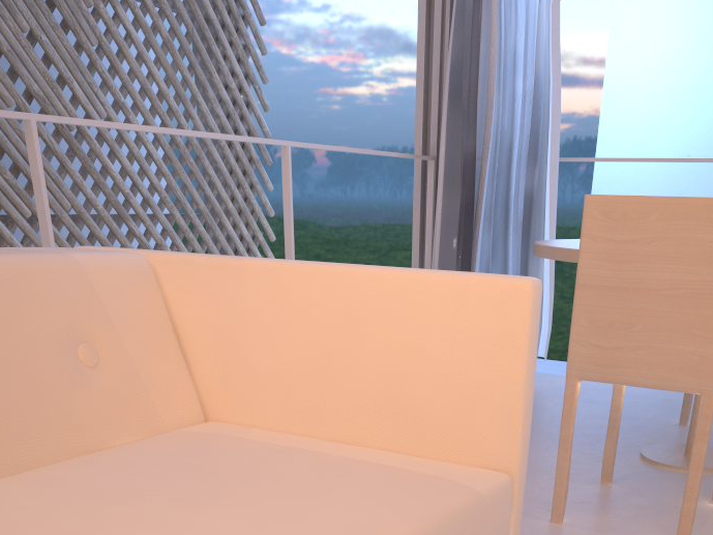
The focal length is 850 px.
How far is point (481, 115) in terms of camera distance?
227 cm

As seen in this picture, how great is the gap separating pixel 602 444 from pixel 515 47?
0.97 meters

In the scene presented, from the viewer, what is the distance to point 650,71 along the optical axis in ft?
27.0

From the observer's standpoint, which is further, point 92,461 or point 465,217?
point 465,217

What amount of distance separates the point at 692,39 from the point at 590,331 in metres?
7.53

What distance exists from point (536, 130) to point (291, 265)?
1.46 m

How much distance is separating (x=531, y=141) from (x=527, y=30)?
22 centimetres

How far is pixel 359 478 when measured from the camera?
2.10ft

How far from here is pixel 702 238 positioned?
105 cm

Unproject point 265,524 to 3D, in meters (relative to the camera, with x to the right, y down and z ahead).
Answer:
(-0.06, 0.15, 0.53)

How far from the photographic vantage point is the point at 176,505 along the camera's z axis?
0.56 metres

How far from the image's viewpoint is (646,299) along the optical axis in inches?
42.7

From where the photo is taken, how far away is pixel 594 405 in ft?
6.34

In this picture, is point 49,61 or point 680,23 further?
point 680,23

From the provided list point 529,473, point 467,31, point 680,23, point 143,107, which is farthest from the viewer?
point 680,23

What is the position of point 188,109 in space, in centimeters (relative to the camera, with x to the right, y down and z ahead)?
(-70, -60, 425)

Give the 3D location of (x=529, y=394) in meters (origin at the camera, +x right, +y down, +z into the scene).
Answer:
(0.14, 0.09, 0.69)

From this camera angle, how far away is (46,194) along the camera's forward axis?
4.47 ft

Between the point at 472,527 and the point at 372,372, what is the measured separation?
0.60ft

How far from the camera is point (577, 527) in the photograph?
3.73ft

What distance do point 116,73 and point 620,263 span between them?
311cm

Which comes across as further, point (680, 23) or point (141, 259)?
point (680, 23)

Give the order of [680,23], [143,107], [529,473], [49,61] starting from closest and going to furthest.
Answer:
[529,473]
[49,61]
[143,107]
[680,23]
